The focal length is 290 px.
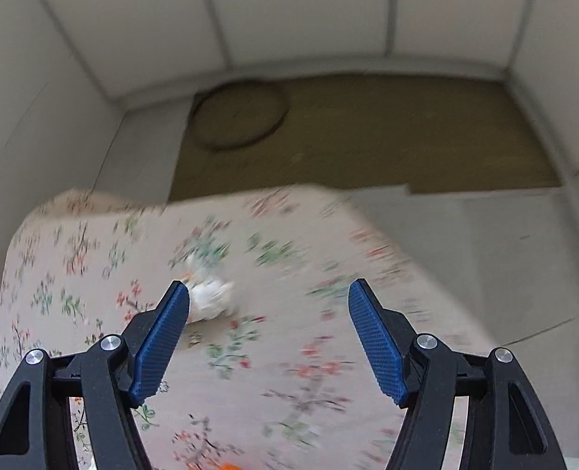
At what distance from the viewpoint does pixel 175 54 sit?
1.832 feet

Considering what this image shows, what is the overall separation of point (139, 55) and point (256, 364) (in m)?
0.732

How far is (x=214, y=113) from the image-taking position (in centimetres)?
67.2

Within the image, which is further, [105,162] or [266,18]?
[105,162]

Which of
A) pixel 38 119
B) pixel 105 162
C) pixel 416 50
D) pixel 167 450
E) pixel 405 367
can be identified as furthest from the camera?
pixel 105 162

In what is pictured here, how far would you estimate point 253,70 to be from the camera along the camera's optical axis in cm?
64.8

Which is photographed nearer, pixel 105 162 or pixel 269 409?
pixel 269 409

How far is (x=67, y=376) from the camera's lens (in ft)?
0.175

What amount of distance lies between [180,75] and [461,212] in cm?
73.8

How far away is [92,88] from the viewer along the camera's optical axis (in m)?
0.584

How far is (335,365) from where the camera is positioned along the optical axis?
0.183m

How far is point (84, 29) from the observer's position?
0.420m

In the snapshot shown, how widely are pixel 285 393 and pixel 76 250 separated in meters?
0.234

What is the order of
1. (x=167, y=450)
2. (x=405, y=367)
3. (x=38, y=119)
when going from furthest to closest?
(x=38, y=119) > (x=167, y=450) > (x=405, y=367)

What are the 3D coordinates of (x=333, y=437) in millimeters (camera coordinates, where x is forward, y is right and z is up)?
(161, 33, -142)

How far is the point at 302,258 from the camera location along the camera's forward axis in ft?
0.701

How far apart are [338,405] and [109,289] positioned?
8.10 inches

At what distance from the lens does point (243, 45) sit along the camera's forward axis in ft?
1.829

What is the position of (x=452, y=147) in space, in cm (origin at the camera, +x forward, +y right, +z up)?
(54.8, 37.3, 18.9)

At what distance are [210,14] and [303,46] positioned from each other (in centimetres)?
23.1

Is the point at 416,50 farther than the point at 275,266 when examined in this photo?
Yes

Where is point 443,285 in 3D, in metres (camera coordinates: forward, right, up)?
(0.441, 0.270, -0.092)

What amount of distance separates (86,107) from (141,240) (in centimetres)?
64.7
